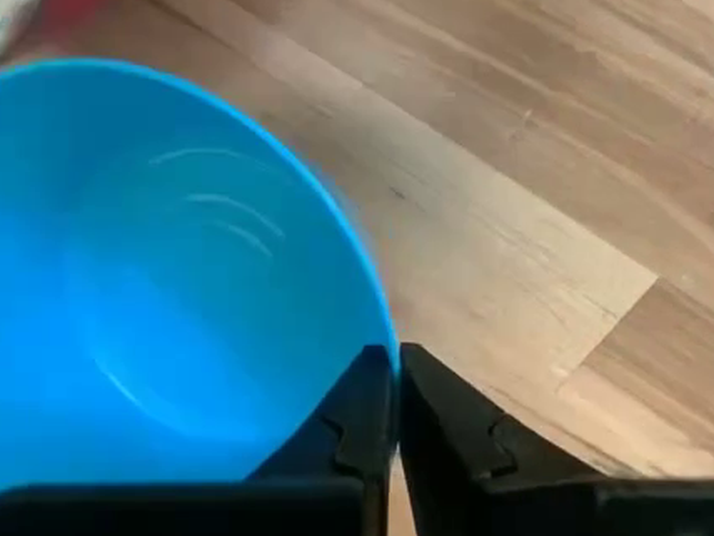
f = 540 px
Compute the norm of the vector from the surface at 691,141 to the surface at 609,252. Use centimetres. around 3.3 centimetres
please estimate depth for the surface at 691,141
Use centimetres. around 13.5 centimetres
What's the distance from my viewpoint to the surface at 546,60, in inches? around 5.4 inches
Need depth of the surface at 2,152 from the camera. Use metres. around 0.118 metres
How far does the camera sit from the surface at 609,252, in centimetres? around 14.7 centimetres
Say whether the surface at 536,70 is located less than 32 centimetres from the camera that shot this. yep
